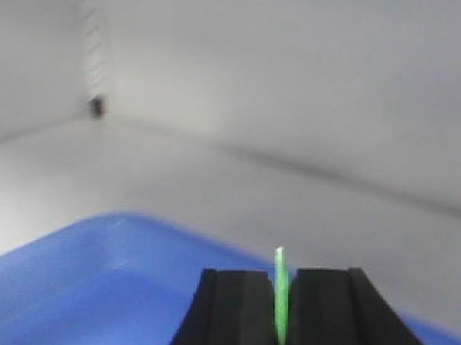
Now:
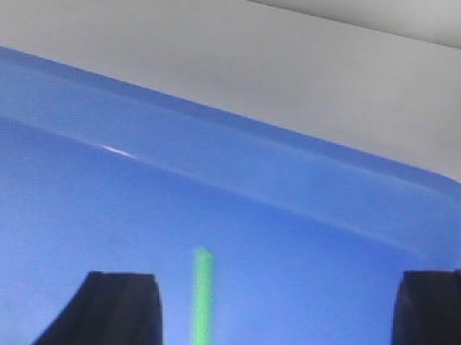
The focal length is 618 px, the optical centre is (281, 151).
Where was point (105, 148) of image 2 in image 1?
hidden
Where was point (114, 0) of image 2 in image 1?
[259, 186]
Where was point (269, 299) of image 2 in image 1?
out of view
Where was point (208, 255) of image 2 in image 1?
out of view
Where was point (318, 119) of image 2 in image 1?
[440, 309]
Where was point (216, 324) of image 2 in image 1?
out of view
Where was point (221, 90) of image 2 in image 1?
hidden
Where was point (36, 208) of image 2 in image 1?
out of view
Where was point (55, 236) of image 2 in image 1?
out of view
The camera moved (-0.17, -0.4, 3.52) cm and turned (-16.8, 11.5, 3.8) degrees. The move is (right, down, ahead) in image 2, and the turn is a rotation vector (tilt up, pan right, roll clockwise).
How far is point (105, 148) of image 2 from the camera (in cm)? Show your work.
Match in image 1: hidden, so can't triangulate
Depth ≈ 31.7 cm
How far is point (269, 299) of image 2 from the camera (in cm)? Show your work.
Match in image 1: out of view, so can't triangulate
Depth ≈ 24.9 cm
